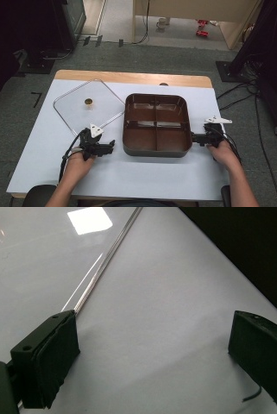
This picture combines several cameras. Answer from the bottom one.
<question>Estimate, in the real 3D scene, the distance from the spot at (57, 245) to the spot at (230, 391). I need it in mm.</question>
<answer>About 162 millimetres.</answer>
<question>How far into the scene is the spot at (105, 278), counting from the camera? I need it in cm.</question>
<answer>About 13.9 centimetres.</answer>
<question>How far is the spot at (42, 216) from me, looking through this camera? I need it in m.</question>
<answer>About 0.172 metres.</answer>
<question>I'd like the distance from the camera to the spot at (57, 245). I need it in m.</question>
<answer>About 0.155 metres.</answer>
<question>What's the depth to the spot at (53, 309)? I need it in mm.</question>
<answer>About 128 millimetres.</answer>
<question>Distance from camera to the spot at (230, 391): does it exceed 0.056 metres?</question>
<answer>Yes.</answer>
